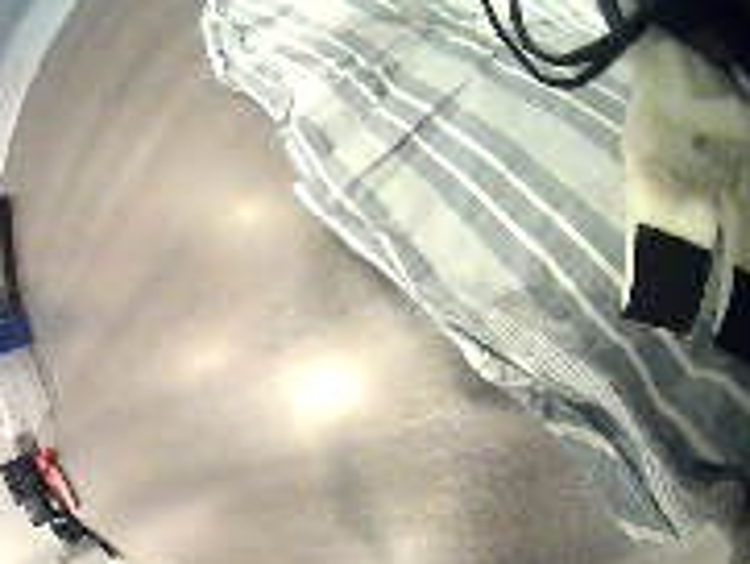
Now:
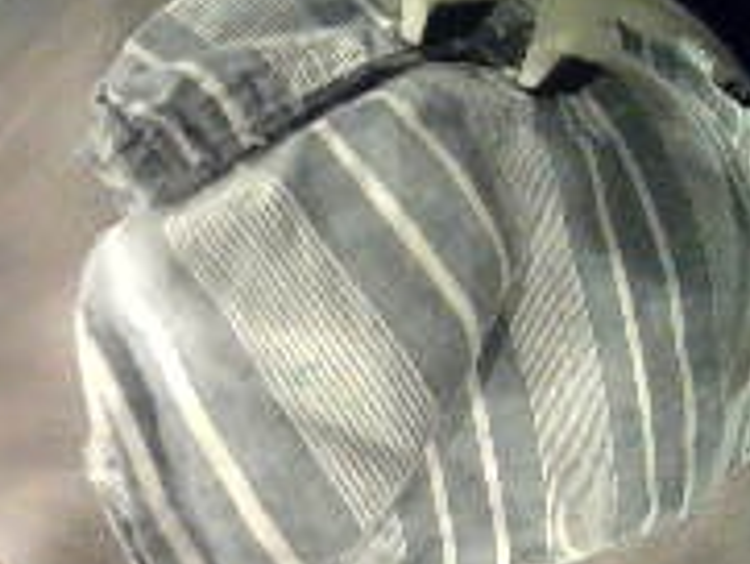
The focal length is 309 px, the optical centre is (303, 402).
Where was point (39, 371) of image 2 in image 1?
[204, 302]
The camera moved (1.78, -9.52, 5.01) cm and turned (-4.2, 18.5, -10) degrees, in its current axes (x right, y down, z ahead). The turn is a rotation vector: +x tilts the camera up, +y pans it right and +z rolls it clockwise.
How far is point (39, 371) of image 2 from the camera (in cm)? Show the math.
In image 1: (204, 302)
Lens distortion: too large to triangulate
Depth ≈ 14.0 cm
